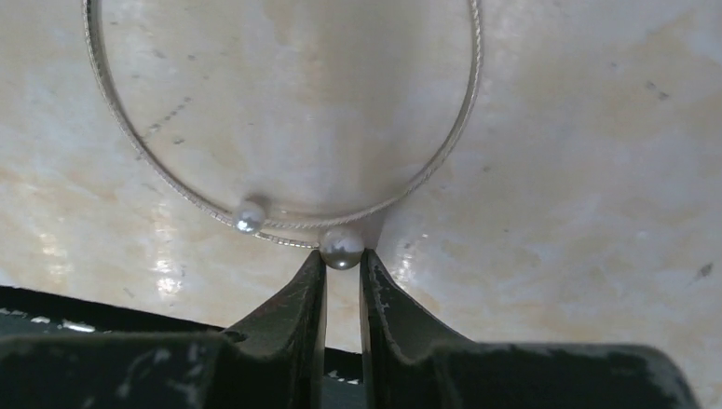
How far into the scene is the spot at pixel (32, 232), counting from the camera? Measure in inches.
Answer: around 6.2 inches
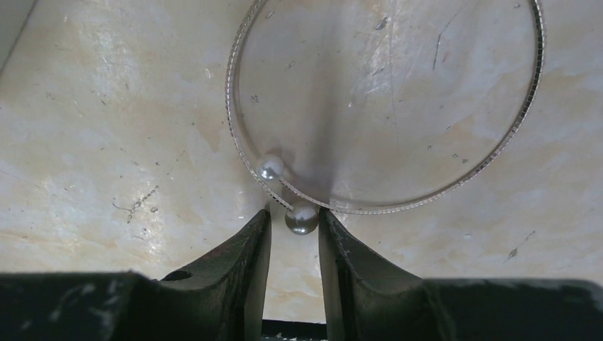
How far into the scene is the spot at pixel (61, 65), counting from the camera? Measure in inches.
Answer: around 4.3 inches
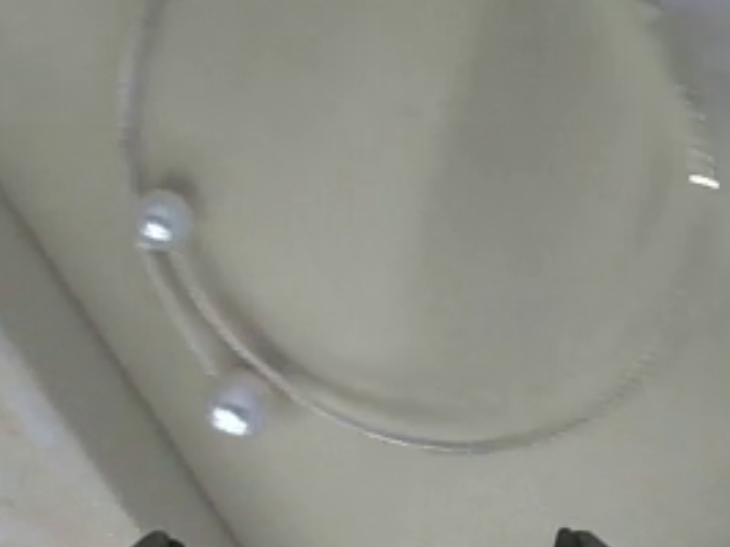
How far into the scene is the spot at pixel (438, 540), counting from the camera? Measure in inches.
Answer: around 9.5 inches
